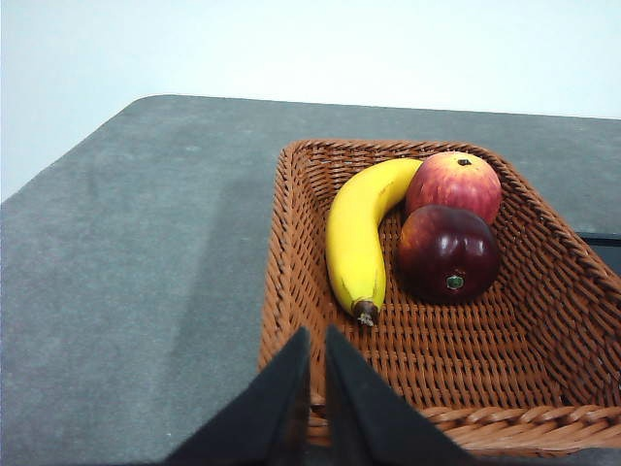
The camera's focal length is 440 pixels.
Pixel <37, 292> sits 299 mm from the camera.
The 3D distance between pixel <49, 257> and pixel <120, 419> comes to 166 mm.
In the depth comparison of pixel <139, 265> and pixel <167, 122>, the closer one is pixel <139, 265>.
The distance from the camera to pixel <120, 419> is 224 mm.
From the lens, pixel <49, 257> is about 331 mm away.
